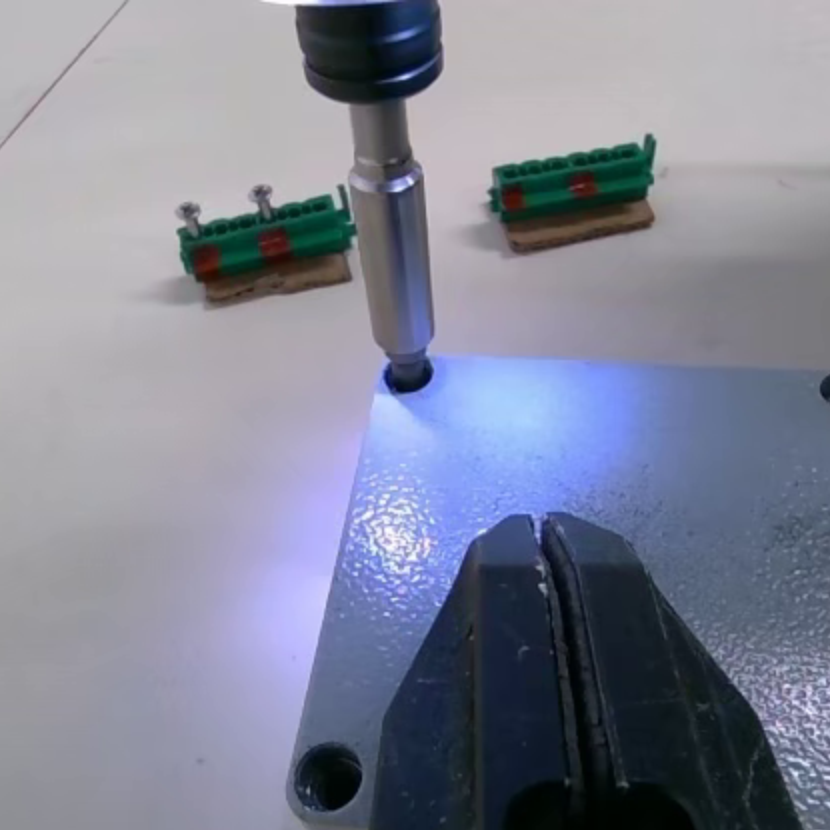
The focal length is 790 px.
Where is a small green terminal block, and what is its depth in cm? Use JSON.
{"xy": [611, 175], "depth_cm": 22.1}
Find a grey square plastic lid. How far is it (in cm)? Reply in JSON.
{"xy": [753, 485], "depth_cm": 10.9}
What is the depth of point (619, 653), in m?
0.07
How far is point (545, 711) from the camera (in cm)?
6.4
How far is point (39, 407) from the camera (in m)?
0.19
